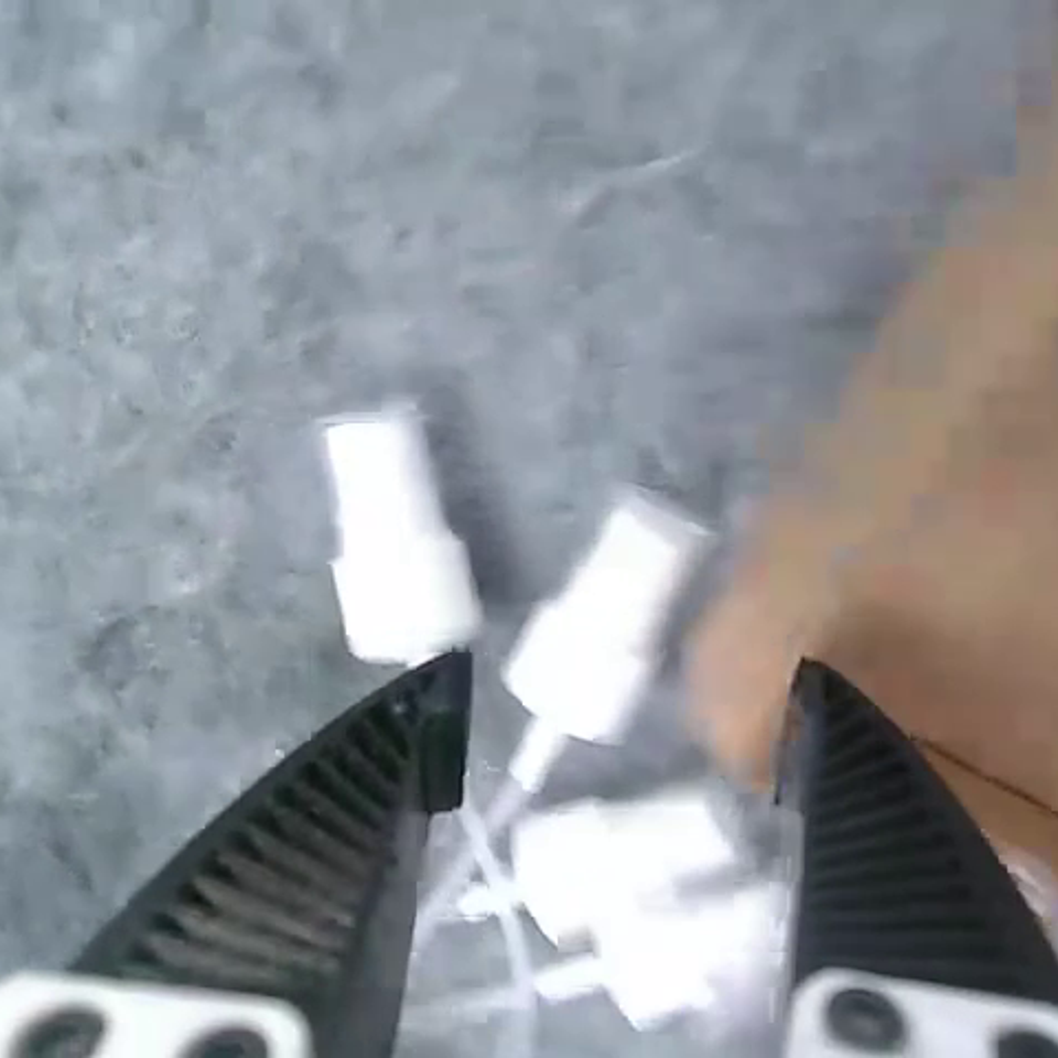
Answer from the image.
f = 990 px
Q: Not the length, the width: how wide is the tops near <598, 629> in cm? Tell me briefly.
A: The tops near <598, 629> is roughly 2.1 cm across.
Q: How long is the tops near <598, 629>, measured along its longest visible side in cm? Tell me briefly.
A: A ruler laid along the tops near <598, 629> would read about 4.8 cm.
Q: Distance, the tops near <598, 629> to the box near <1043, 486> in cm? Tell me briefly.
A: Straight-line distance, the tops near <598, 629> to the box near <1043, 486>: 8.7 cm.
